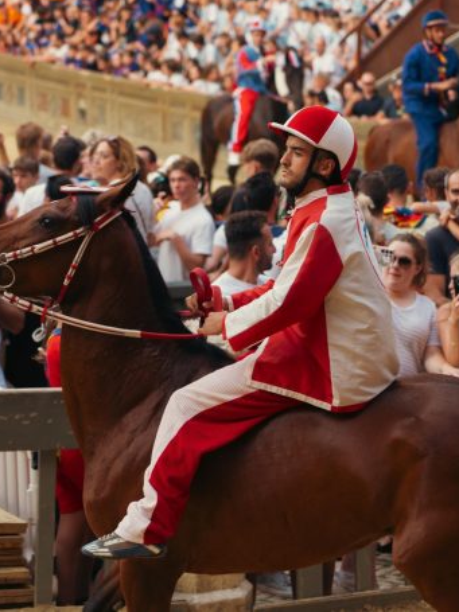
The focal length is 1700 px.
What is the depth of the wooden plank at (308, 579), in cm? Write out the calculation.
Edge pixels: (308, 566), (308, 598)
Physical size ≈ 15.8 cm
Apparent size = 598 - 566 = 32 px
Distance = focal length · physical size / apparent size = 1700 · 15.8 / 32 = 839.4 cm
